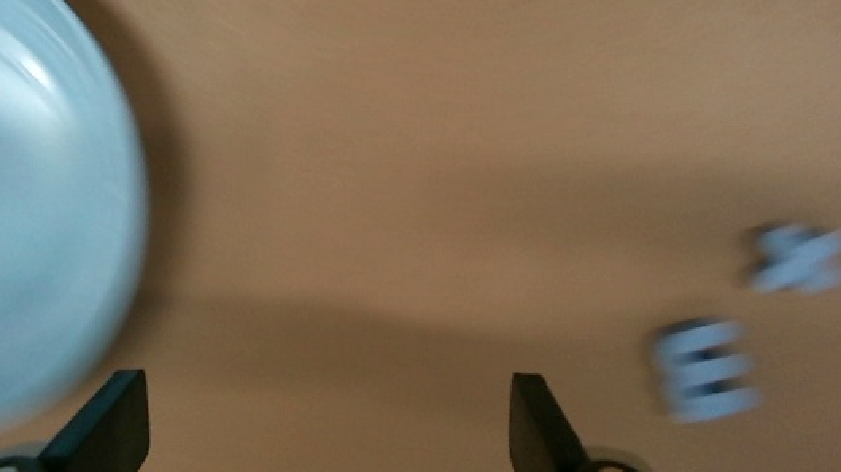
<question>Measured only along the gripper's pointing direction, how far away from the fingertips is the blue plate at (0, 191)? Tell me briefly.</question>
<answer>The blue plate at (0, 191): 8.6 cm.</answer>
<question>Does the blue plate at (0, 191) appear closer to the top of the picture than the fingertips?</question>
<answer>Yes.</answer>
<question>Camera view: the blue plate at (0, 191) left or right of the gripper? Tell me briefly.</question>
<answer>left</answer>
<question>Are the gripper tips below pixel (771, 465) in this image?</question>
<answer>No.</answer>
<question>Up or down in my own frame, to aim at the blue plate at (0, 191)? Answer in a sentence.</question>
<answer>It's up.</answer>
